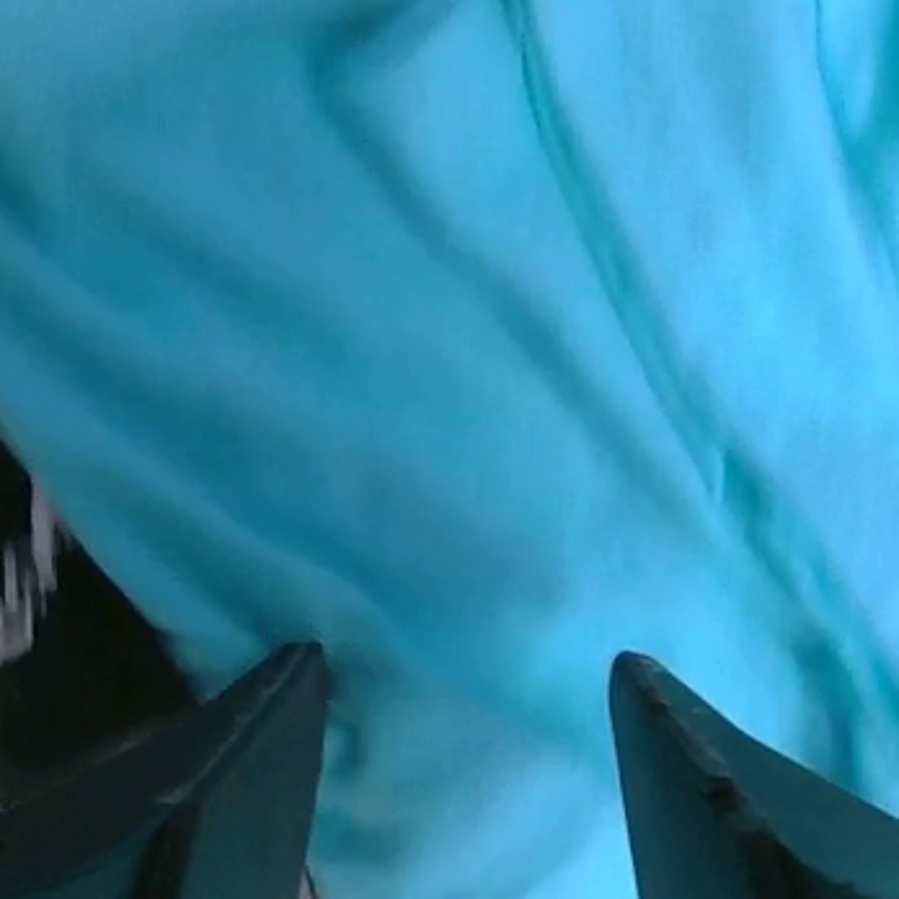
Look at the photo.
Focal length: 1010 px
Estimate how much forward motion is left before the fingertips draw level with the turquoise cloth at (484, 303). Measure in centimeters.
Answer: 4.0
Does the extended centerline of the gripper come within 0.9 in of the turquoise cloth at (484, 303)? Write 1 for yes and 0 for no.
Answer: 0
